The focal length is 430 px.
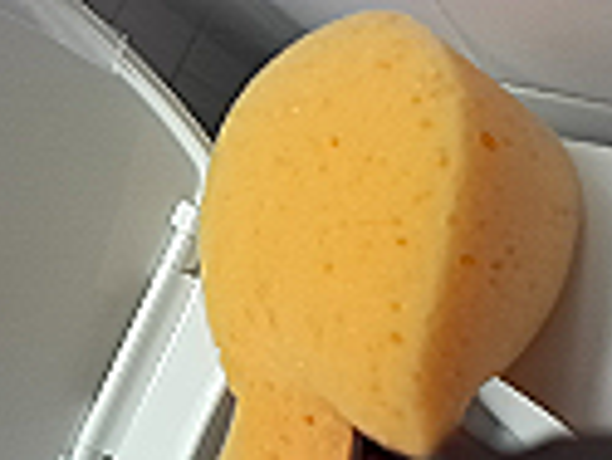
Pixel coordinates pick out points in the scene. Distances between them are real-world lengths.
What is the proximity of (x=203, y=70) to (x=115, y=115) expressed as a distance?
0.287 metres

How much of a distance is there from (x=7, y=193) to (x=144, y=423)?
15.9 cm

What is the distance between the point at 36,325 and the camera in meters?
0.270

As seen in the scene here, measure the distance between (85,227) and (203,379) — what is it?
0.394 feet

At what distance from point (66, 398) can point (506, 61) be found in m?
0.319

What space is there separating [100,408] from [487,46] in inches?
11.74

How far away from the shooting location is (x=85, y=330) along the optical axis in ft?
0.917

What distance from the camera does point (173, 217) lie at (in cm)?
28.1

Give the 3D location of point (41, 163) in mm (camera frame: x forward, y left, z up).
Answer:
(257, 155, 39)

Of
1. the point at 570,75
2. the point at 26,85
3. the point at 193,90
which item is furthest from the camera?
the point at 193,90

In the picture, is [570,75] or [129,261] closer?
[570,75]

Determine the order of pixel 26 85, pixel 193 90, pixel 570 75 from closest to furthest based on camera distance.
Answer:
pixel 570 75 → pixel 26 85 → pixel 193 90

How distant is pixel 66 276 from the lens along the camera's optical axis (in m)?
0.272

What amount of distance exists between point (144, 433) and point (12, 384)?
90mm

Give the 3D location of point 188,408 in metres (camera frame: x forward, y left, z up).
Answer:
(0.245, 0.067, -0.102)

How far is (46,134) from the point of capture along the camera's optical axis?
25.4 centimetres

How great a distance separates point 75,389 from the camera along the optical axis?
282 millimetres

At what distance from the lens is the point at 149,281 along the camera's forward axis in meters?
0.285

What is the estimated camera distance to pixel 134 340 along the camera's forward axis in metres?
0.271

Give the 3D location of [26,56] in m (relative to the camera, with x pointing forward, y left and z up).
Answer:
(0.239, 0.152, 0.095)

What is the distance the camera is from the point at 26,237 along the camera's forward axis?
0.859ft

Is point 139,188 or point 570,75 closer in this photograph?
point 570,75

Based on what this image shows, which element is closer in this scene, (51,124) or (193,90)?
(51,124)
